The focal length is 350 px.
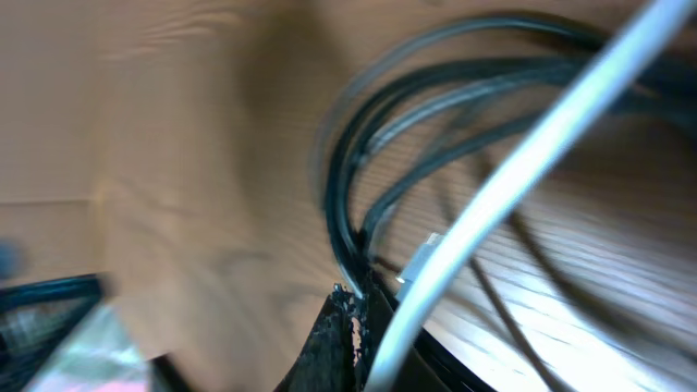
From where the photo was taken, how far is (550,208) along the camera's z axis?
13.7 cm

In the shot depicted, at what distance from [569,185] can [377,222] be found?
0.313 ft

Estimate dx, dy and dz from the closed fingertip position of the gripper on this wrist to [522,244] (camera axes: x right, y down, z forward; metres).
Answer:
(0.073, -0.014, 0.050)

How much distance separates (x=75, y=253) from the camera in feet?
2.20

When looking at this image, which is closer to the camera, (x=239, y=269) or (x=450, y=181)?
(x=450, y=181)

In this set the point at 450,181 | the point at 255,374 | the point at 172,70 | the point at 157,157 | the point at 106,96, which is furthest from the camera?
the point at 106,96

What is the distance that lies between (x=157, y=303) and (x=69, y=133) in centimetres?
39.0

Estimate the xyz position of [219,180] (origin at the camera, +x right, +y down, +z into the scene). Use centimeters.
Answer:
(-11.7, -1.3, 32.9)

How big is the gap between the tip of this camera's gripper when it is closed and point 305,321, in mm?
164

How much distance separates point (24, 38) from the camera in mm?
565

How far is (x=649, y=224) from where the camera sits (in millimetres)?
116

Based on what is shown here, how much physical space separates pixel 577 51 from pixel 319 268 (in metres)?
0.18

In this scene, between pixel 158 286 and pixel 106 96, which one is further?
pixel 106 96

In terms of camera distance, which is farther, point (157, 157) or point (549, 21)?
point (157, 157)

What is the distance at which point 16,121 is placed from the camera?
57.6 centimetres

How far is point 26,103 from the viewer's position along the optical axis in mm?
581

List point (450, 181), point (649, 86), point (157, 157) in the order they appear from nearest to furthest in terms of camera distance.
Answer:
point (649, 86) → point (450, 181) → point (157, 157)

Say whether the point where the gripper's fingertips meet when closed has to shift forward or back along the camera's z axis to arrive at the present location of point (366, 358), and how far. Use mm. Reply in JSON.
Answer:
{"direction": "back", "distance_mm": 29}

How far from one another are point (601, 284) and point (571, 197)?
33 millimetres

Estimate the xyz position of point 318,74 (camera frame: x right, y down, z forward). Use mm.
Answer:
(-17, -77, 229)

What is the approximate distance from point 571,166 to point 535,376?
0.282ft

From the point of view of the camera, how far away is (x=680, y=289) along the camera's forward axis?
112mm

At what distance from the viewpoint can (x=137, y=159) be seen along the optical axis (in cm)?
50.3

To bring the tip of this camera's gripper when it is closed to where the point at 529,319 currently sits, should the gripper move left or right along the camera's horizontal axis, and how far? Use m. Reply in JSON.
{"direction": "right", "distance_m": 0.076}

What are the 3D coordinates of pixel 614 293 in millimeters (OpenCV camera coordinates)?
(95, 35, 124)

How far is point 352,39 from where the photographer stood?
20.7cm

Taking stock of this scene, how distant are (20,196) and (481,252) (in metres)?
0.76
